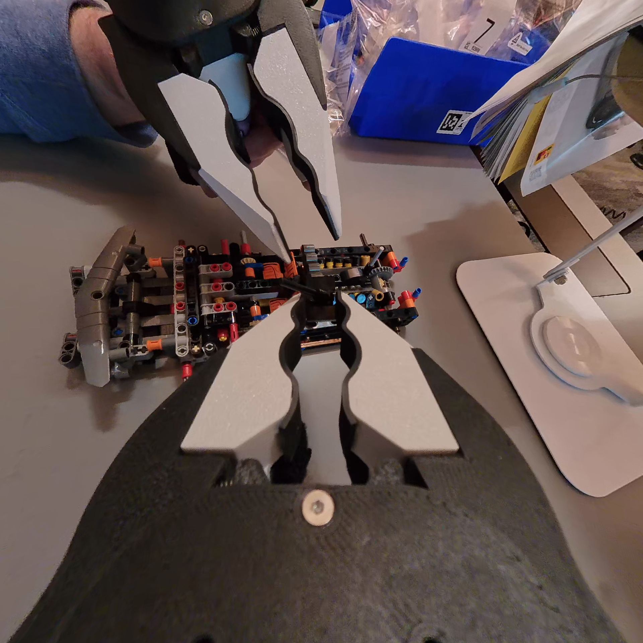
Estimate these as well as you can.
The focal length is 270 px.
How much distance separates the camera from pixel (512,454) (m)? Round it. 0.06 m
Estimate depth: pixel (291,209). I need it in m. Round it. 0.28 m
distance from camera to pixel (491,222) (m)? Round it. 0.34 m
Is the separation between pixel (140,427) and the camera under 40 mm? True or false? false
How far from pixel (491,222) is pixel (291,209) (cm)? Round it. 25 cm
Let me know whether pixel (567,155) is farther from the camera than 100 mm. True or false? true
